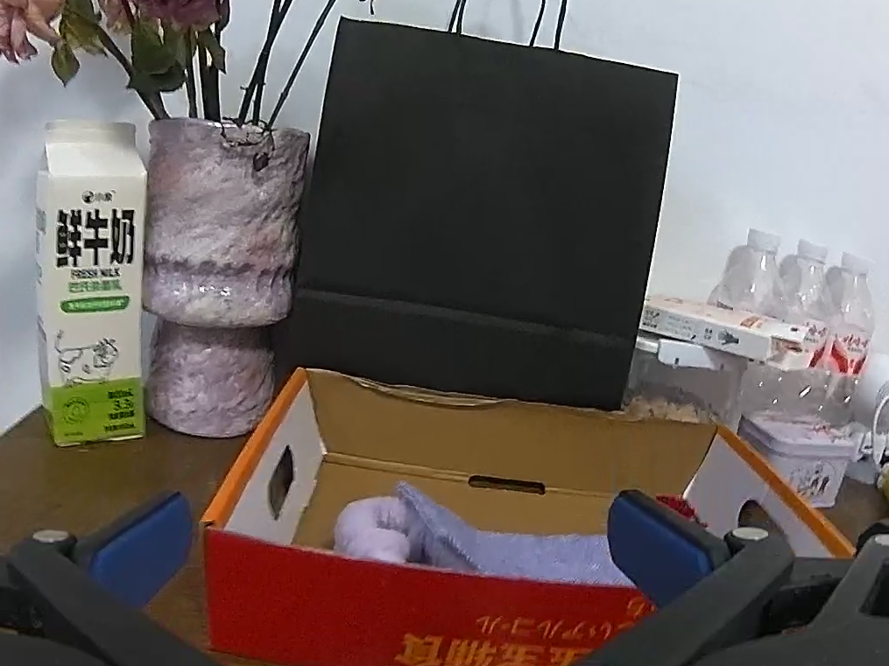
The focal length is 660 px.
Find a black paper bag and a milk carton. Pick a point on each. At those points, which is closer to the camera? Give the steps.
Black paper bag: pixel (479, 215), depth ≈ 46.1 cm
Milk carton: pixel (89, 211), depth ≈ 41.1 cm
Depths: 41.1 < 46.1
Closer to the camera: milk carton
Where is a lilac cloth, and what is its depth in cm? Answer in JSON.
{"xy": [405, 527], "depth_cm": 31.7}
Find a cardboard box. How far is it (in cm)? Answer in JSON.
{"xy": [508, 464], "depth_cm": 48.5}
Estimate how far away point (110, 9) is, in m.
0.42
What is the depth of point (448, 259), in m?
0.47
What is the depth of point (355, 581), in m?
0.25
